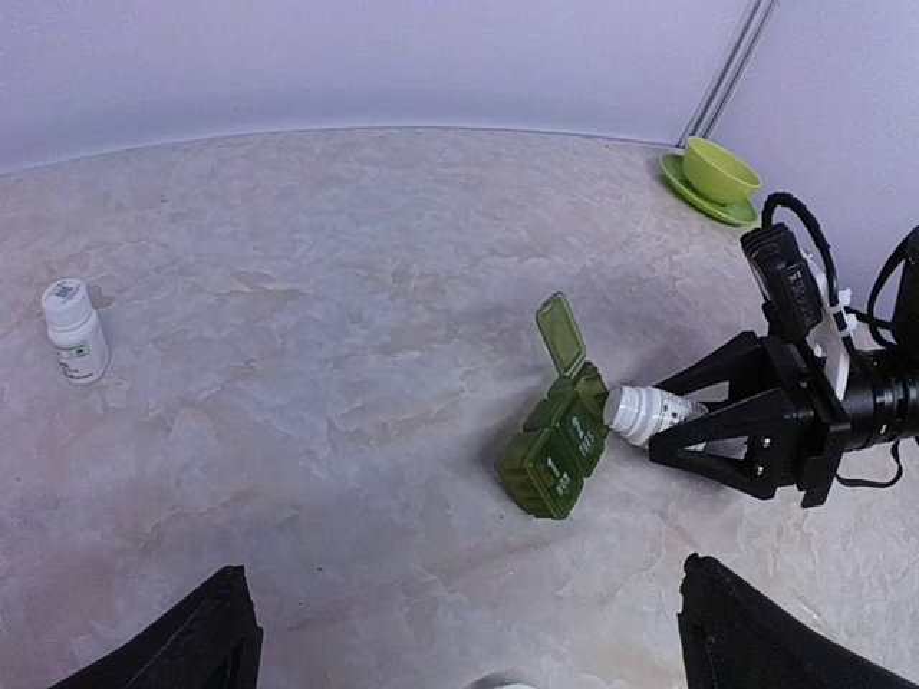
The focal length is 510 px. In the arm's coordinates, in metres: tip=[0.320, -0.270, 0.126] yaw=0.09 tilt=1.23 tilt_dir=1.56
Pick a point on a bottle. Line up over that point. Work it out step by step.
Bottle: pixel (75, 329)
Going straight down, the gripper lands at: (389, 665)
Gap right in the picture ≈ -0.173 m
Gap up in the picture ≈ 0.115 m
Picture right, in the arm's axes = (cos(yaw), sin(yaw)) = (cos(0.09), sin(0.09)) = (0.996, 0.090)
Picture up, in the arm's axes = (-sin(yaw), cos(yaw)) = (-0.090, 0.996)
Move = gap right * picture right + gap up * picture up = -0.173 * (0.996, 0.090) + 0.115 * (-0.090, 0.996) = (-0.183, 0.099) m
New position = tip + move = (0.320, -0.270) + (-0.183, 0.099) = (0.137, -0.171) m
Length of the move = sqrt((-0.183)^2 + 0.099^2) = 0.208 m
Already lined up (within 0.02 m)? 0.208 >= 0.02, so no
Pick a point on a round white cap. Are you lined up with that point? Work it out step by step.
Round white cap: pixel (65, 300)
Going straight down, the gripper lands at: (389, 665)
Gap right in the picture ≈ -0.178 m
Gap up in the picture ≈ 0.120 m
Picture right, in the arm's axes = (cos(yaw), sin(yaw)) = (cos(0.09), sin(0.09)) = (0.996, 0.090)
Picture up, in the arm's axes = (-sin(yaw), cos(yaw)) = (-0.090, 0.996)
Move = gap right * picture right + gap up * picture up = -0.178 * (0.996, 0.090) + 0.120 * (-0.090, 0.996) = (-0.188, 0.104) m
New position = tip + move = (0.320, -0.270) + (-0.188, 0.104) = (0.132, -0.166) m
Length of the move = sqrt((-0.188)^2 + 0.104^2) = 0.215 m
Lined up (within 0.02 m)? 0.215 >= 0.02, so no
